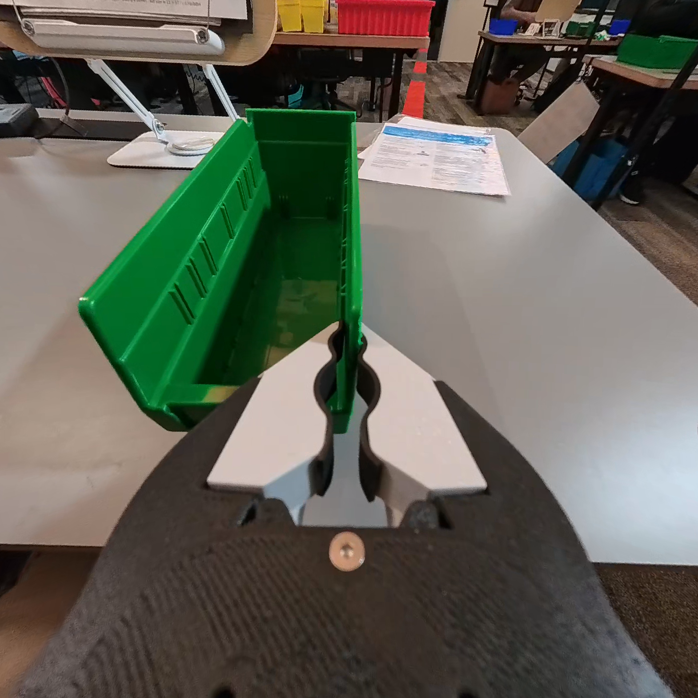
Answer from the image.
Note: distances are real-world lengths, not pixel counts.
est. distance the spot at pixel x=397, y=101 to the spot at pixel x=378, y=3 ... 48 centimetres
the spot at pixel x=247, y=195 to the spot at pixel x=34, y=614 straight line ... 36 centimetres
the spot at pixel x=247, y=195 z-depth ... 26 centimetres
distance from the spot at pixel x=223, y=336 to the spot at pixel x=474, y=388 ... 18 centimetres
